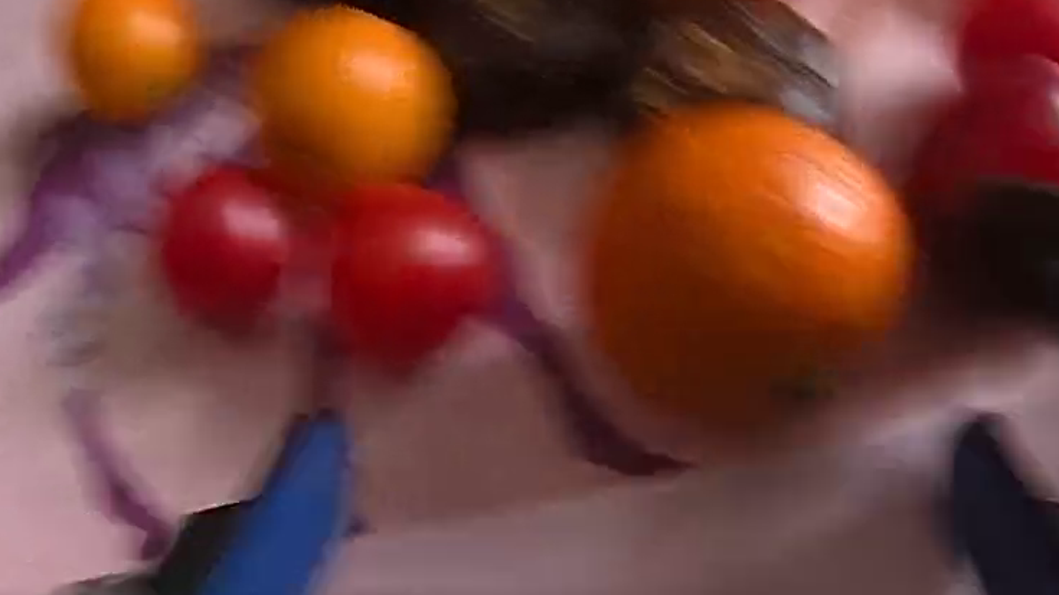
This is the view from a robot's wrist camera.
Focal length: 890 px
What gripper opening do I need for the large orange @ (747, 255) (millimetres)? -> Roughly 44 mm.
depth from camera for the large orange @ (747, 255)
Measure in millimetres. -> About 106 mm.
